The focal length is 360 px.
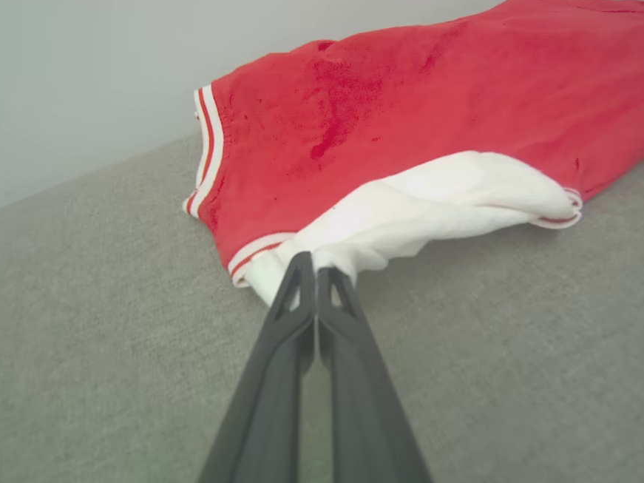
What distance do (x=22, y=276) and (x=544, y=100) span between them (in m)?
0.361

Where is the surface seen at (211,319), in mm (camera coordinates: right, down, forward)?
(-54, 38, 180)

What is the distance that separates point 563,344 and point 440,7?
0.504 m

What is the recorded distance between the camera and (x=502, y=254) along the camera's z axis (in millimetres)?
173

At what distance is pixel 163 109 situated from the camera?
457mm

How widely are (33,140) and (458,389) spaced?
525 millimetres

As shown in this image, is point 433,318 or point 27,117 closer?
point 433,318

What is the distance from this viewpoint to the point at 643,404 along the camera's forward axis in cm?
12.4

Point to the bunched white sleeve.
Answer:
[439, 198]

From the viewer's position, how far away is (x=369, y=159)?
0.230 metres

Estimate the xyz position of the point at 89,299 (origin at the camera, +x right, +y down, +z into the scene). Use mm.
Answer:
(-132, 33, 207)

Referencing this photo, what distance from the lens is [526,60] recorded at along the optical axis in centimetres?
25.4

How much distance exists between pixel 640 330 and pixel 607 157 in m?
0.102

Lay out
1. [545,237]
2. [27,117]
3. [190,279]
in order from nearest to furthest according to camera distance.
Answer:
[545,237] → [190,279] → [27,117]

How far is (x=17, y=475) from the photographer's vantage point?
0.150 metres

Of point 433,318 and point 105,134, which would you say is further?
point 105,134

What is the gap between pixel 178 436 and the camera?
0.484 ft

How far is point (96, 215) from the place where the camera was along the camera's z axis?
0.264 m
